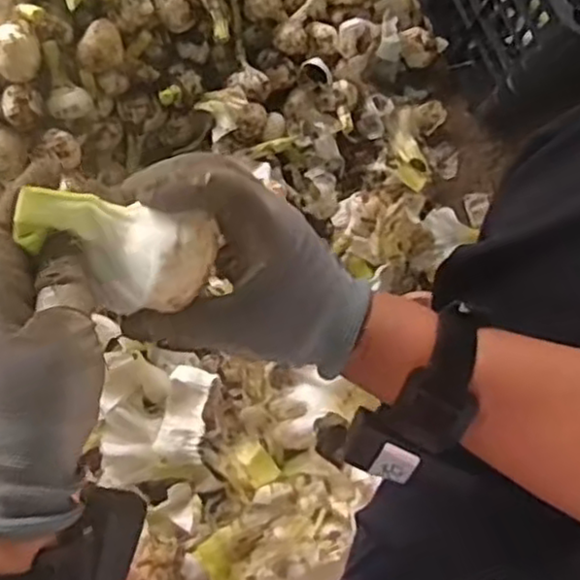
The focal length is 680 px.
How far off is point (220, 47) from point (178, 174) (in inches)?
20.09

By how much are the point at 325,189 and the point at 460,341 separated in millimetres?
439

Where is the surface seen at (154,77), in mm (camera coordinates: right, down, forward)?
(-150, -236, 720)

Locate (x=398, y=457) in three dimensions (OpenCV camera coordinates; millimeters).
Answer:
(59, 90, 405)

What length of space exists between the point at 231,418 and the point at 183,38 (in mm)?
421

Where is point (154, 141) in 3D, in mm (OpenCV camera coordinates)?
(-162, -179, 786)

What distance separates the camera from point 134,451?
0.713m

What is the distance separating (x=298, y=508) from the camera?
712mm

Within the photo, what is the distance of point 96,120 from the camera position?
73.2 centimetres

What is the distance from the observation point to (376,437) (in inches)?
15.98

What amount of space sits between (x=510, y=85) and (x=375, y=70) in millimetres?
160

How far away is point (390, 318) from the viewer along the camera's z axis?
1.255 feet

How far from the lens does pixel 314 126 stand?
0.794 m

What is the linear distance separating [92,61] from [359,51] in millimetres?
312

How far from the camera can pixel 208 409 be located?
2.394 feet

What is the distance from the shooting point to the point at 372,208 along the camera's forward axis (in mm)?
769

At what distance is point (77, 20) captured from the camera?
72.0 cm
